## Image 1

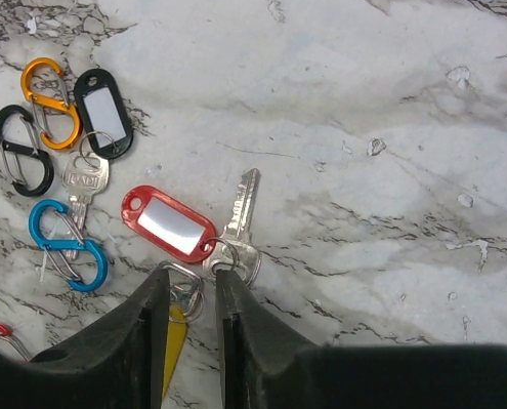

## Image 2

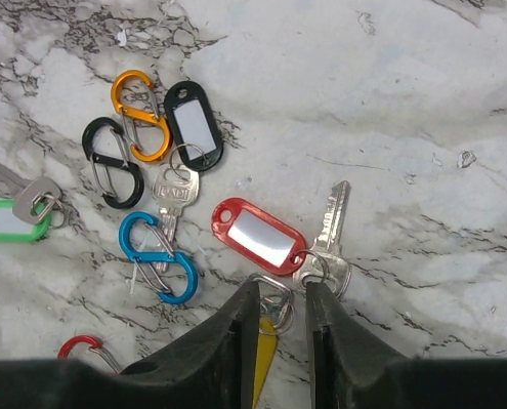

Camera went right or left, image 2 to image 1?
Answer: right
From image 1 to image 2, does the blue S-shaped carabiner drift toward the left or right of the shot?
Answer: right
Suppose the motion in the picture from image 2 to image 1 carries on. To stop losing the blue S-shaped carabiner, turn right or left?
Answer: left
